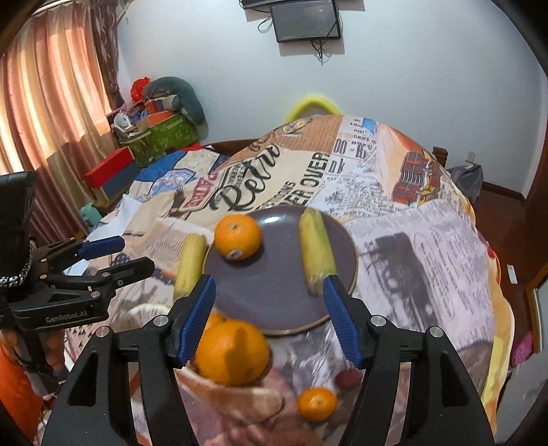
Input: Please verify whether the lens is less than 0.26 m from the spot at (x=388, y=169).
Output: no
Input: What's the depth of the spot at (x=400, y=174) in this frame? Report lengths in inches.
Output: 15.4 in
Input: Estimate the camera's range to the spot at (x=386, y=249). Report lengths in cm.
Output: 24.9 cm
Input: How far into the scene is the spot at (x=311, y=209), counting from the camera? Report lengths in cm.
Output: 28.5 cm
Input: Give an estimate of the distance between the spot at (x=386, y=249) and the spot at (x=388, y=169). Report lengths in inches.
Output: 10.4 in
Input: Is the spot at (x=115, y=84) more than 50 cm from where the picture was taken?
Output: yes
